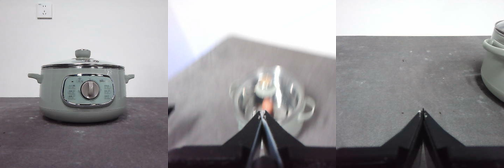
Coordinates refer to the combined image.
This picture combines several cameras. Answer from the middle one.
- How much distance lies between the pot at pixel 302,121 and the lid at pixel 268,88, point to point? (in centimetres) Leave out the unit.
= 15.7
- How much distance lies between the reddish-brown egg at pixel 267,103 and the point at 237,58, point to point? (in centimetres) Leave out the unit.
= 48.8
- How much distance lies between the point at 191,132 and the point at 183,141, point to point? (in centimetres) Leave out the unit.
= 4.1
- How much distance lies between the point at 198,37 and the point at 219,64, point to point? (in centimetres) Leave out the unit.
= 57.3
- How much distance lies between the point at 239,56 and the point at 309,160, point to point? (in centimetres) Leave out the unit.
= 93.7
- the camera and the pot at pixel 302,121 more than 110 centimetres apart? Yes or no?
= no
